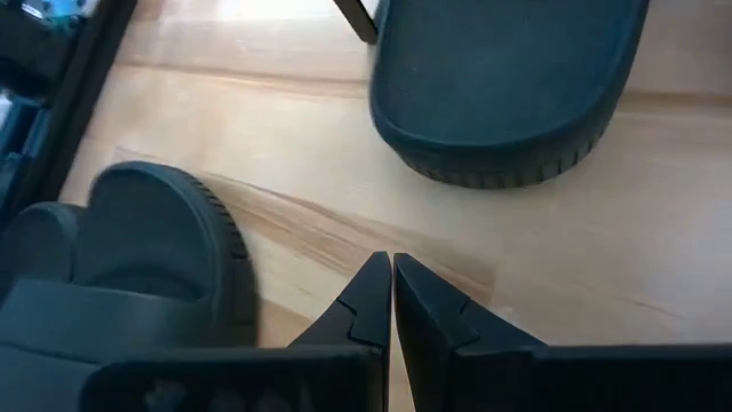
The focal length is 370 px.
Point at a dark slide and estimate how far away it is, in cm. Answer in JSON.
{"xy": [503, 80], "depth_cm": 10.9}
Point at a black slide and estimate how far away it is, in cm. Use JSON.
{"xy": [137, 252], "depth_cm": 16.2}
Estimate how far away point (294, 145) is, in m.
0.175
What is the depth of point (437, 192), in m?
0.138
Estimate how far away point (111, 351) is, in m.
0.128
